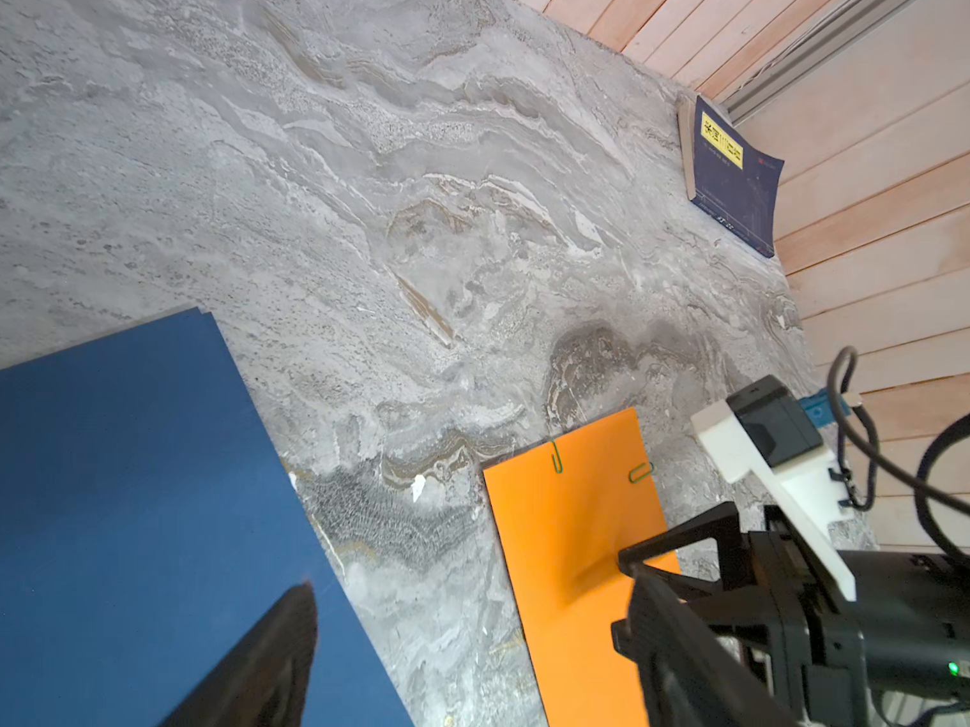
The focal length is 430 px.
left/right distance from the fingertips to the orange document at (568, 517)
Report lengths in centimeters. No need to be exact. Just the number. Positive means right.
+6
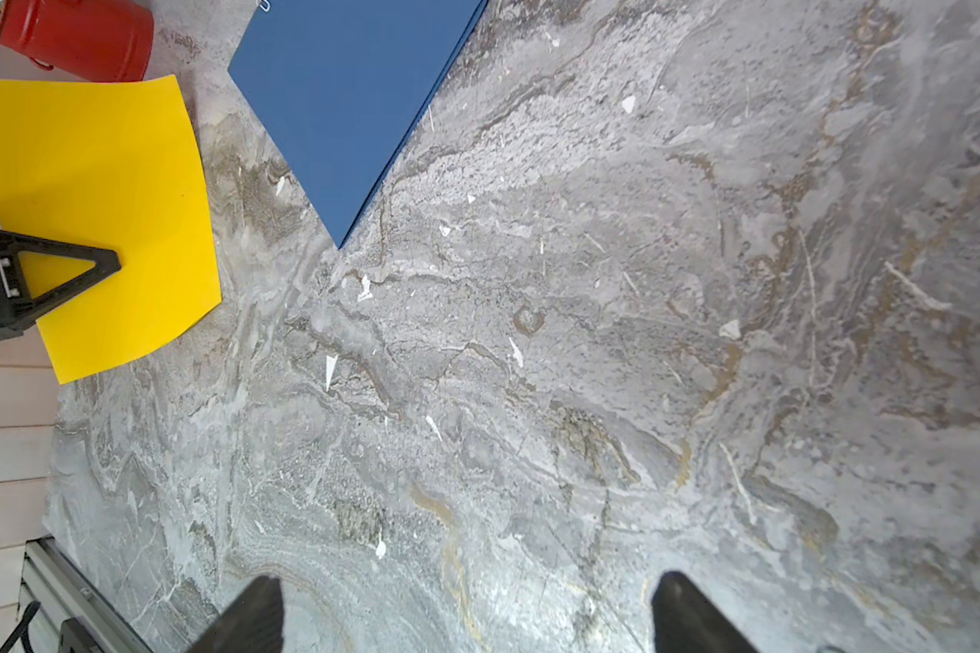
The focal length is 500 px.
left/right distance from the fingertips to the yellow sheet at (88, 150)
Report lengths in centimeters. No need to be exact. Just the number. Count right as positive.
-29
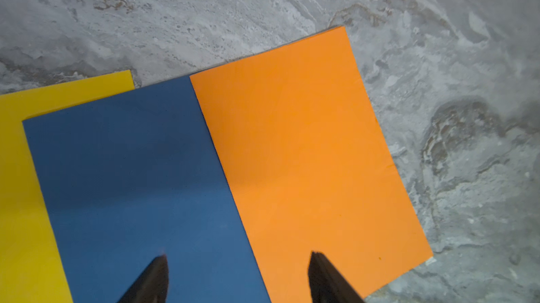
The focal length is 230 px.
left/right distance from the fingertips to the orange sheet at (320, 195)
Report lengths in centimeters. No need to be exact. Just the number. Positive means right.
+7
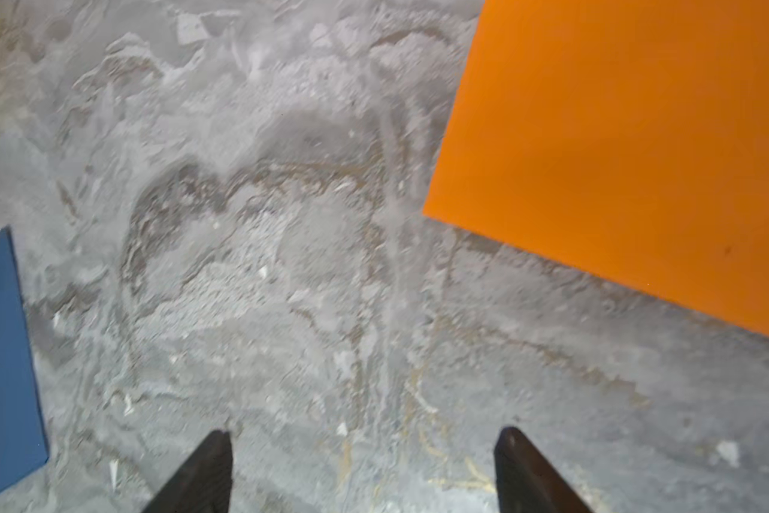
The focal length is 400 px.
left/right distance from the fingertips to the orange document at (707, 130)
Report lengths in centimeters. No need to be exact. Just the number. Use signs: + is right.
+11
